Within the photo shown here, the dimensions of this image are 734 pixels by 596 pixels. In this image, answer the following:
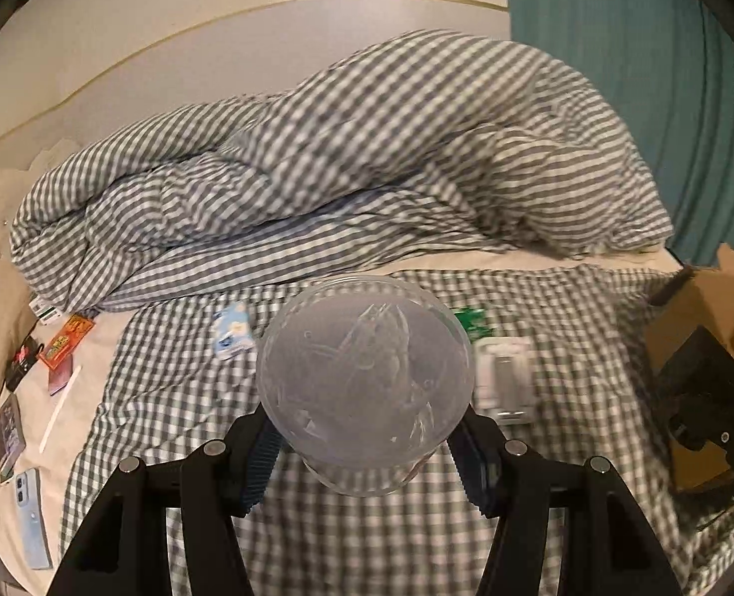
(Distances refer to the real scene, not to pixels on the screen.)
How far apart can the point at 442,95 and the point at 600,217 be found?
0.304 m

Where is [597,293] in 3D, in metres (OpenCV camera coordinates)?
(0.335, -0.011, 0.355)

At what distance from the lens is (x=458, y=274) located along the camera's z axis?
0.430m

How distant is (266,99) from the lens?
1.664 ft

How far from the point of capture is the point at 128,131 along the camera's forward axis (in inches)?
12.96

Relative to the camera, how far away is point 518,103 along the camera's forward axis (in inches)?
13.08

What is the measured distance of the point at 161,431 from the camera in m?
0.266

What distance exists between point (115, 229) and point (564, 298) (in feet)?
2.322

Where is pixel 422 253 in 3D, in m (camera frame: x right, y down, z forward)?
(0.087, -0.070, 0.477)

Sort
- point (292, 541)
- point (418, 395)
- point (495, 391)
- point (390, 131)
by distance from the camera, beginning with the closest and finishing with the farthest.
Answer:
1. point (418, 395)
2. point (292, 541)
3. point (495, 391)
4. point (390, 131)

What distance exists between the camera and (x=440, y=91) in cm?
29.7

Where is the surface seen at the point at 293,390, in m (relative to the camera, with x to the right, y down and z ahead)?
(-0.020, 0.026, 0.082)

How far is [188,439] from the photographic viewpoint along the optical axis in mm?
265

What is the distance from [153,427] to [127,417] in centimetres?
5.7

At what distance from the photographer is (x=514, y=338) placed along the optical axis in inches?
13.29

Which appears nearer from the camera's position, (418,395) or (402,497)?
(418,395)

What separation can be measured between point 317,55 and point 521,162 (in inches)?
37.32

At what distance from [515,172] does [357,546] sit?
0.455 m

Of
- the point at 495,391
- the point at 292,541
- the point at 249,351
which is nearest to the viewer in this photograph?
the point at 292,541

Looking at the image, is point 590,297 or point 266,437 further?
point 590,297

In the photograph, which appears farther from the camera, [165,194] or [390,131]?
[165,194]

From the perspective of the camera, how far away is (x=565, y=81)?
1.177 feet

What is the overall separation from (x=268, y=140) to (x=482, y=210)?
1.080ft
